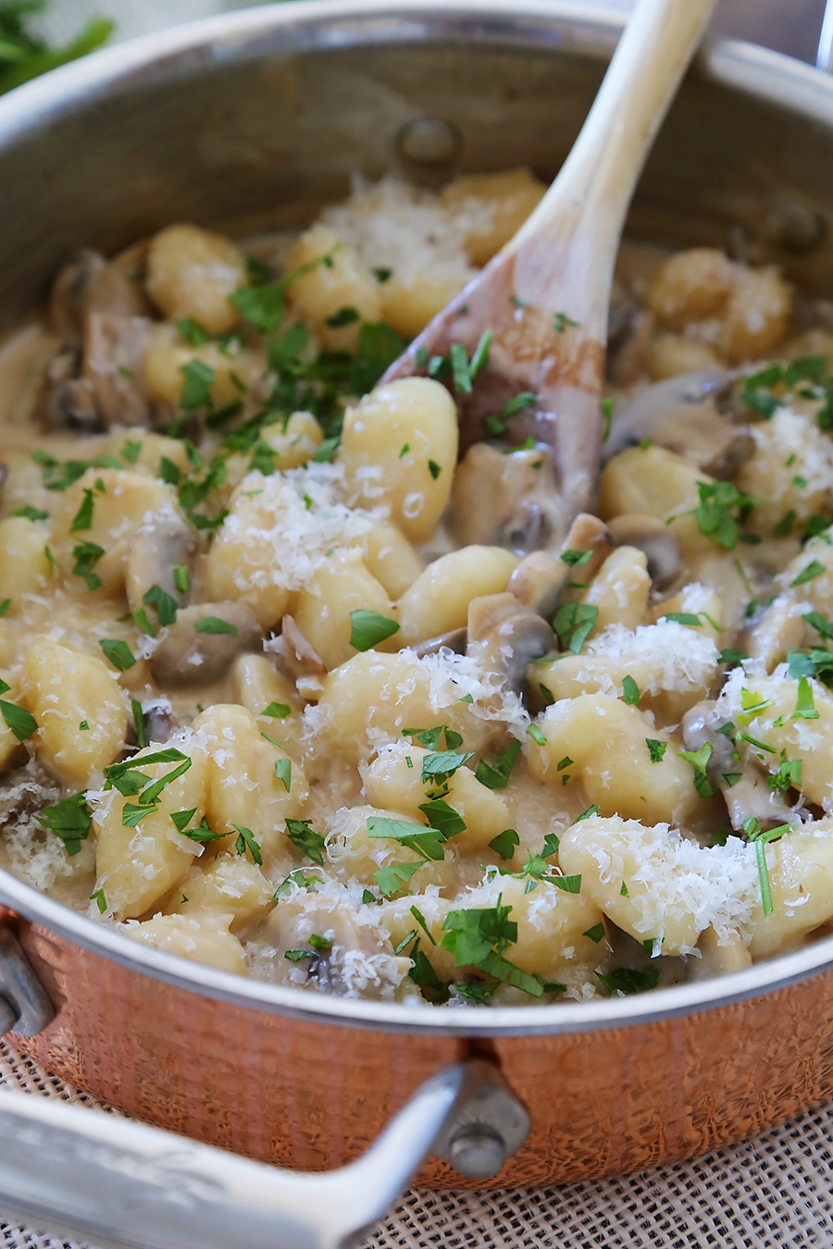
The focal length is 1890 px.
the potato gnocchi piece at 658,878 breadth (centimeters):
1.8
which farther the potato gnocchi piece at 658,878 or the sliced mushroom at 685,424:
sliced mushroom
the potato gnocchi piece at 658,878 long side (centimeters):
3.1
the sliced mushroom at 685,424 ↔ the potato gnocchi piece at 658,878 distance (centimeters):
12.4
